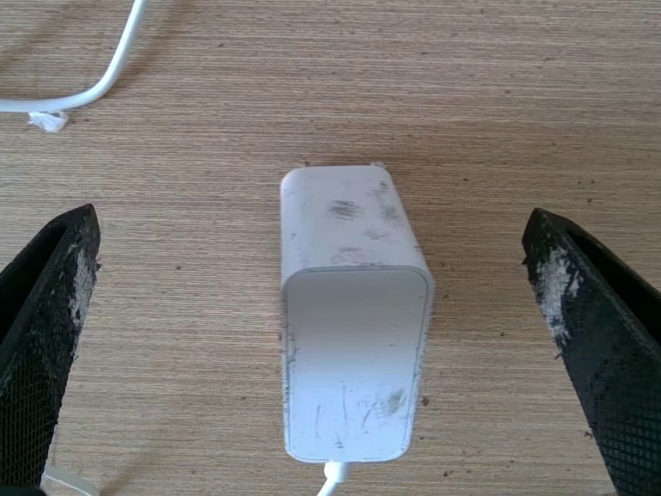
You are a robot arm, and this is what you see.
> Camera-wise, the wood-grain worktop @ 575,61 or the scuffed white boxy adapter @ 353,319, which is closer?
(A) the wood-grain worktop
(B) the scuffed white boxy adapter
(B)
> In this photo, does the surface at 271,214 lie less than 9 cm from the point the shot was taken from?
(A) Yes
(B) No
(B)
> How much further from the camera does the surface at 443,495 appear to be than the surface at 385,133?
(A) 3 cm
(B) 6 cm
(A)
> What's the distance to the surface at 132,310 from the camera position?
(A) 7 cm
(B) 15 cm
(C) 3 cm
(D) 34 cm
(B)
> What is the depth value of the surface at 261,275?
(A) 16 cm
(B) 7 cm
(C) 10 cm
(A)
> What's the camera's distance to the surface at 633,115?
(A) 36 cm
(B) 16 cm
(B)
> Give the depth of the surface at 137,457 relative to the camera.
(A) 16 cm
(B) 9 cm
(A)
